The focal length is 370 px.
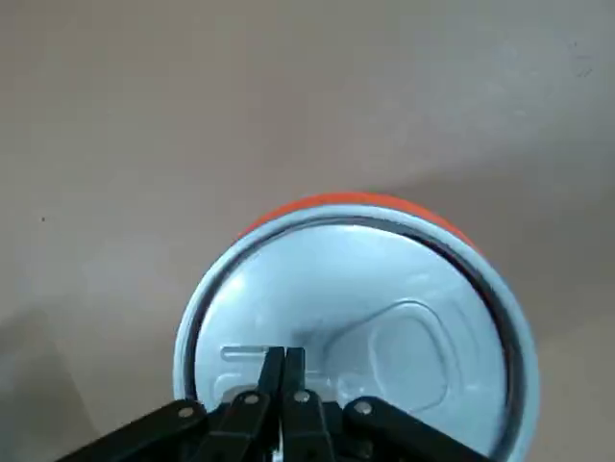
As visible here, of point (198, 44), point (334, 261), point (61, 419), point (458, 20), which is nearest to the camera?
point (334, 261)

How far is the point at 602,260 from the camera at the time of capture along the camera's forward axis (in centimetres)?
32.5

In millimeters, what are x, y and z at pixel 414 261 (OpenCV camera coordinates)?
(47, 13, 164)

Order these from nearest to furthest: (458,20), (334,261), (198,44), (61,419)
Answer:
(334,261), (458,20), (198,44), (61,419)

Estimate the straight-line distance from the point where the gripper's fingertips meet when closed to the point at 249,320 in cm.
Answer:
2.8

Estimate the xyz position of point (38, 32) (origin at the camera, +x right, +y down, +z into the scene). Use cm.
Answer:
(-27.8, -20.7, 38.2)

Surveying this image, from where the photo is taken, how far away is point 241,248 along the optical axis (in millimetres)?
168

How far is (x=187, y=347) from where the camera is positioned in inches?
6.85

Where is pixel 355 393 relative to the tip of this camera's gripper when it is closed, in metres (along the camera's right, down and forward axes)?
(0.030, 0.019, 0.015)

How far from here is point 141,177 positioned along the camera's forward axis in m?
0.377

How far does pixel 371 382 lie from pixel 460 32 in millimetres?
313

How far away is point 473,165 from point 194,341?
281 millimetres

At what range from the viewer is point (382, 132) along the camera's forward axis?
343mm

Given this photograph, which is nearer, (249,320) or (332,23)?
(249,320)

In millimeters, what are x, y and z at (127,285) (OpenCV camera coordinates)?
(-189, 55, 386)

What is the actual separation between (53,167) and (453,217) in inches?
16.06

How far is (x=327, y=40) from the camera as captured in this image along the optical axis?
345 millimetres

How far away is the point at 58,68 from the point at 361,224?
39.3 centimetres

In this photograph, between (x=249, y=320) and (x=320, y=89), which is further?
(x=320, y=89)

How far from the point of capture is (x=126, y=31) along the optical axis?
1.215 feet

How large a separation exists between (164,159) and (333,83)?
0.183m

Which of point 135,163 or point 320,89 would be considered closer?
point 320,89

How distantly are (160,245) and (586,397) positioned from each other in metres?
0.426

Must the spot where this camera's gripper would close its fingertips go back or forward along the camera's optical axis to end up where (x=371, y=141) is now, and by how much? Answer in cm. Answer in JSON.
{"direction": "forward", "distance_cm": 19.0}

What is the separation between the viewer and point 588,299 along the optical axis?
0.328 metres

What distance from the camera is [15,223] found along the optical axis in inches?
15.67

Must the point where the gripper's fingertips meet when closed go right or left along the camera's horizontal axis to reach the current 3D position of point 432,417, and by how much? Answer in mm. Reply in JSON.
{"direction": "right", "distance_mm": 65}
